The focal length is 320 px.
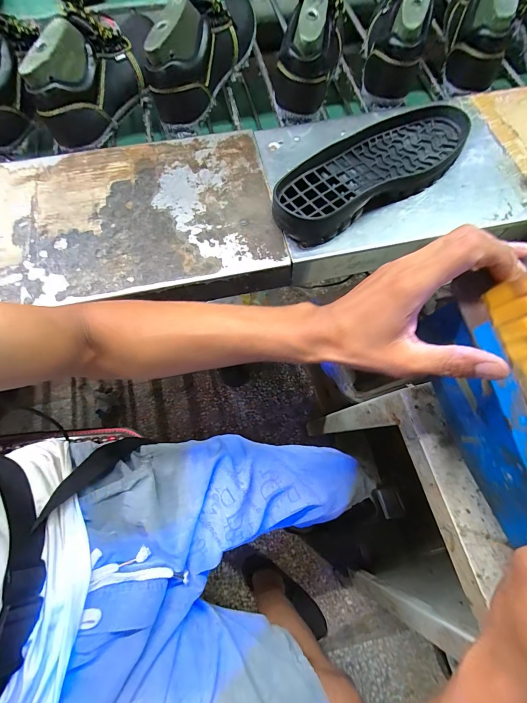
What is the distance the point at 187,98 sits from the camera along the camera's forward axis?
18.26 inches

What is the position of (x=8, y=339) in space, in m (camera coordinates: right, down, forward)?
(-0.180, -0.009, 0.229)

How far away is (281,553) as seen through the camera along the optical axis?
894 millimetres

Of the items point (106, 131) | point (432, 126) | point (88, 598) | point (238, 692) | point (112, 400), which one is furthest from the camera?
point (112, 400)

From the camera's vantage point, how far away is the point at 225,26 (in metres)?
0.47

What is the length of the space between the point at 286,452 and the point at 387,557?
56.6 centimetres

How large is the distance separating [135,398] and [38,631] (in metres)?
0.77

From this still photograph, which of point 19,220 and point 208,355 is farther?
point 19,220

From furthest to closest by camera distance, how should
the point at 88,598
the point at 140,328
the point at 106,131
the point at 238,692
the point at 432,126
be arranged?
the point at 106,131 > the point at 432,126 > the point at 238,692 > the point at 88,598 > the point at 140,328

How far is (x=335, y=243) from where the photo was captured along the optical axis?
1.299ft

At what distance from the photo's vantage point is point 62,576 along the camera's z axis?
0.34 metres

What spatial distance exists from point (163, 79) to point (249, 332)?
400mm

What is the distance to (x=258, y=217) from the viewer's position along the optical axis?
0.40m

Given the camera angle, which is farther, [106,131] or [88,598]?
[106,131]

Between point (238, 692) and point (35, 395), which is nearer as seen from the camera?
point (238, 692)

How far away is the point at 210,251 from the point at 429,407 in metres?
0.31

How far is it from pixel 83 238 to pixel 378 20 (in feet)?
1.89

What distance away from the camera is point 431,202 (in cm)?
41.3

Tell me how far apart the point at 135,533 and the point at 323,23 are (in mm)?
683

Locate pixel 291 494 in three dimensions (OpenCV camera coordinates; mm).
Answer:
(41, 206, 469)

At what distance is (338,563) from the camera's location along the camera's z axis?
0.87 meters

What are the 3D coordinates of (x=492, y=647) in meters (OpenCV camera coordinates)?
(0.125, 0.162, 0.178)

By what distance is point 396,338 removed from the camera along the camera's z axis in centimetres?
23.4
